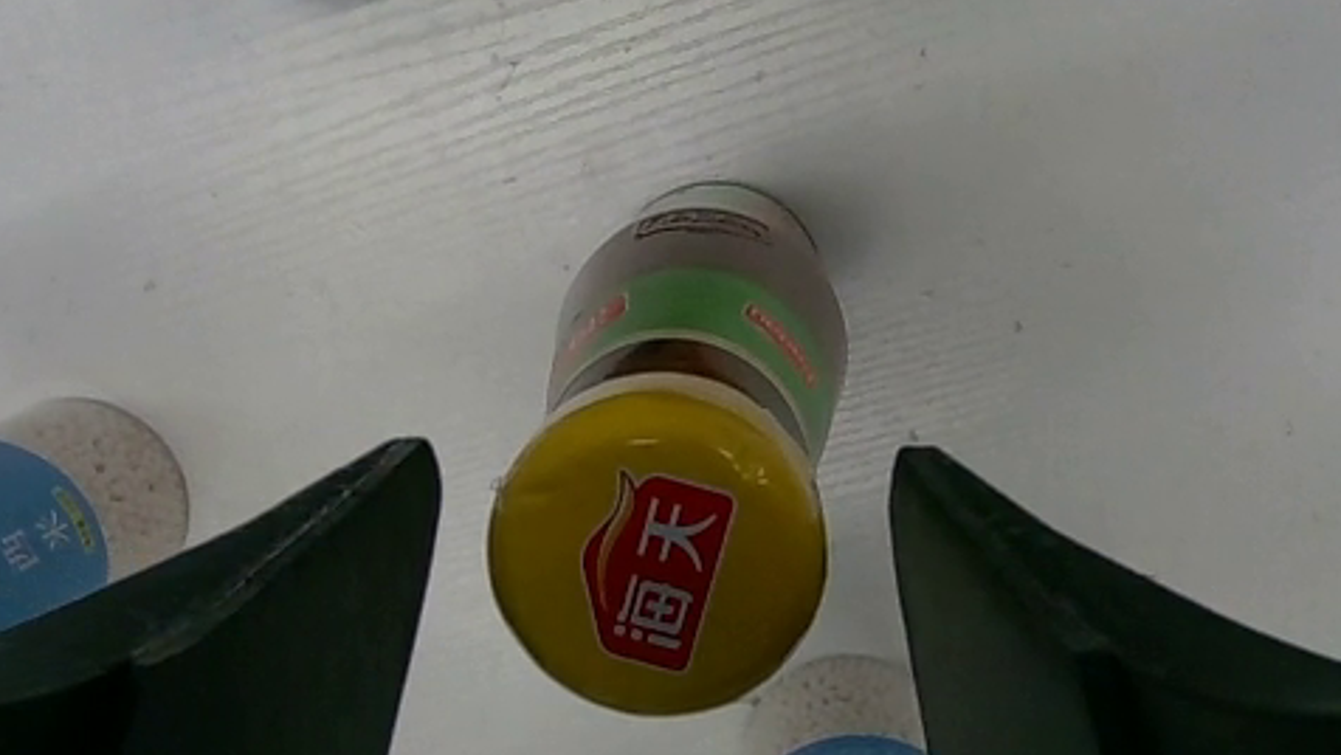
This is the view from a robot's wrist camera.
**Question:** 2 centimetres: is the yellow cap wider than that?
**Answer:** yes

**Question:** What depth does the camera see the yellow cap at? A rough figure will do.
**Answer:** around 10 centimetres

